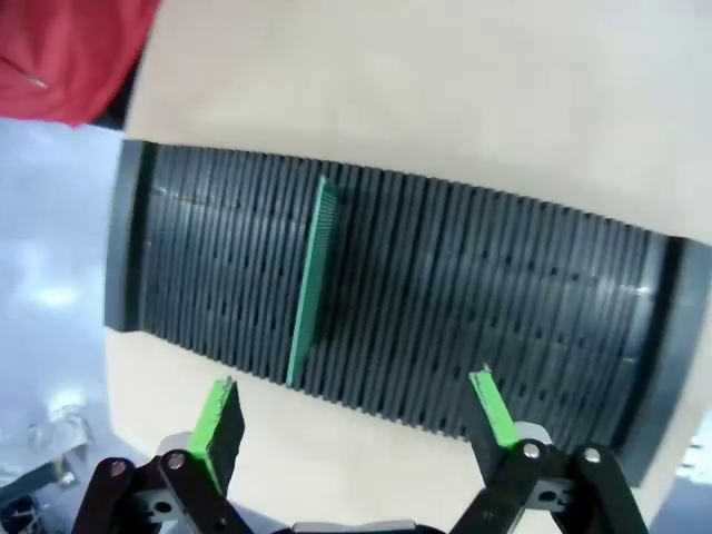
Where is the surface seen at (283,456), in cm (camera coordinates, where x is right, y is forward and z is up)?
(-6.3, 32.8, -16.2)

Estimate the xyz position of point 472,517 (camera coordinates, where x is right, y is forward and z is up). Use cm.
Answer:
(2.5, 7.2, -5.2)

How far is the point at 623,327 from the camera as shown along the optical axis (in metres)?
0.23

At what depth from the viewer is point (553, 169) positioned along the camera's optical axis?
25.9 cm

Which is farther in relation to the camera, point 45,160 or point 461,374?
point 45,160

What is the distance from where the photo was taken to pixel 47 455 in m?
1.60

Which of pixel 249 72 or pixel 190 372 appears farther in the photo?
pixel 190 372

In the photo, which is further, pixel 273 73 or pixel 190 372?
pixel 190 372

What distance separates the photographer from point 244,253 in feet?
1.01

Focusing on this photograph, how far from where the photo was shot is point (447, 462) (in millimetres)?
282

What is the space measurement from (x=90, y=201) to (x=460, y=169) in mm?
1674

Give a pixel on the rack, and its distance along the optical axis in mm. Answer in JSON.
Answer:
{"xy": [468, 324], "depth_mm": 266}

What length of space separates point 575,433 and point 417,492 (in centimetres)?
13.5

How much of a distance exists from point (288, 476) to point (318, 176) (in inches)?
10.24

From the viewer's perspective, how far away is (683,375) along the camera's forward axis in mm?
202

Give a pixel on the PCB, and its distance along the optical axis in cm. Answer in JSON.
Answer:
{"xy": [310, 284], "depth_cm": 24.8}

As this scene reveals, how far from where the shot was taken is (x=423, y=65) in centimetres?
27.9

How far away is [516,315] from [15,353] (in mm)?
2673

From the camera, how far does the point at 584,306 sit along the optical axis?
9.39 inches
